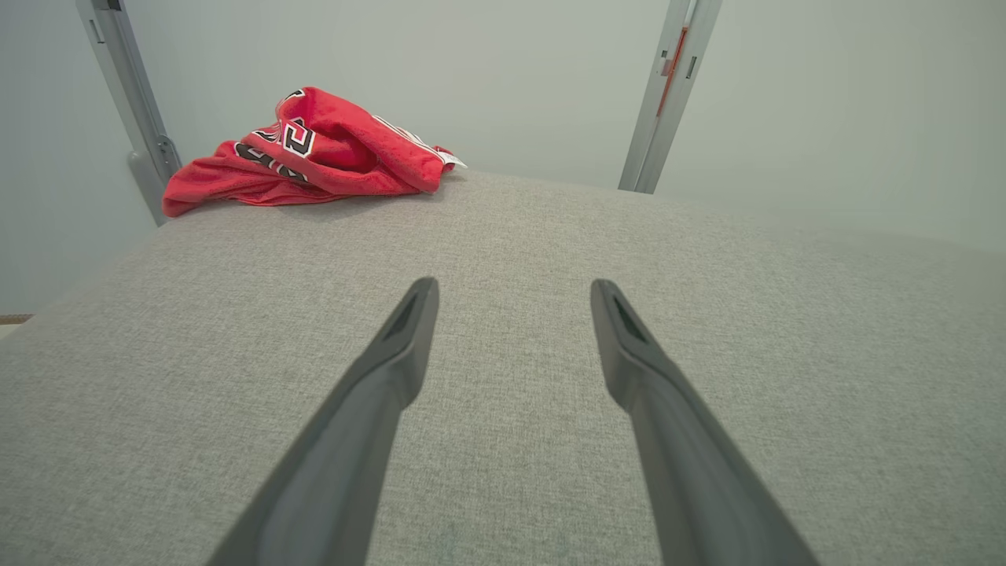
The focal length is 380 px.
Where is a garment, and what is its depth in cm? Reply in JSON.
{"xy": [330, 154], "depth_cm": 32.2}
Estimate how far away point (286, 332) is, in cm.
23.1
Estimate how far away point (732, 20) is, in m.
0.59
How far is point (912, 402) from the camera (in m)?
0.23
